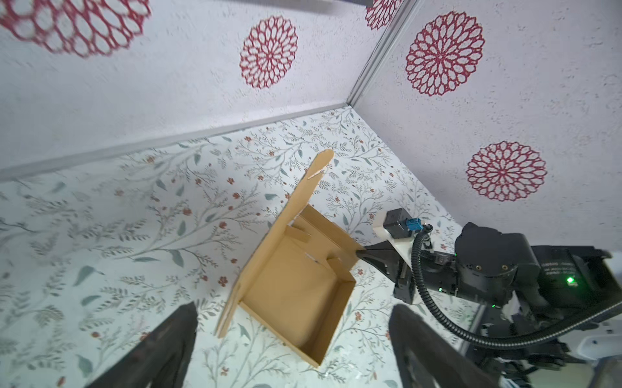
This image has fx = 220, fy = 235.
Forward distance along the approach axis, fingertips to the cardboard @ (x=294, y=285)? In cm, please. 24.0 centimetres
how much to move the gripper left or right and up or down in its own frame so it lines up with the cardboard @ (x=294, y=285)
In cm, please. left: 0.2 centimetres, down: 25.6 centimetres
